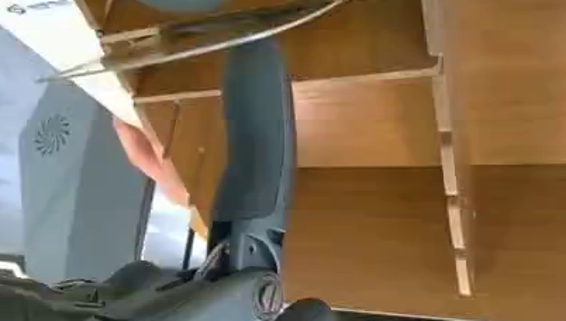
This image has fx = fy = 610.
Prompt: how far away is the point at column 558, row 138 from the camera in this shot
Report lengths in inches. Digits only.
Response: 9.4

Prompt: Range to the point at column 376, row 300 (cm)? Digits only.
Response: 24.0

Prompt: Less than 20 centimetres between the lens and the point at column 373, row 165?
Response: no

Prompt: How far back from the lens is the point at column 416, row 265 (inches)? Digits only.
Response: 9.6

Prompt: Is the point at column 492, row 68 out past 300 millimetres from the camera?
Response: no

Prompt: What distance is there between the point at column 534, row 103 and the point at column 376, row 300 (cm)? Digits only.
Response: 9.2

